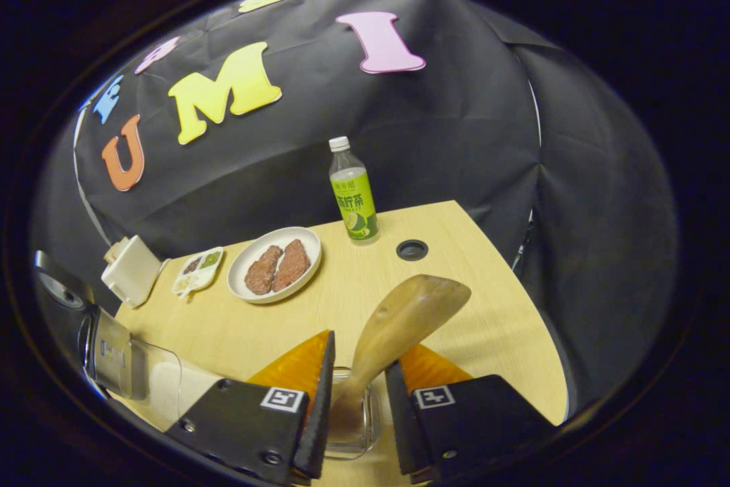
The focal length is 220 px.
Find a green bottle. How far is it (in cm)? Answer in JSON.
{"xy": [348, 174], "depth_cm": 32.7}
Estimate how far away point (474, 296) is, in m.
0.26
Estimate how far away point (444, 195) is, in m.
0.60
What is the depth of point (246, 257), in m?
0.45
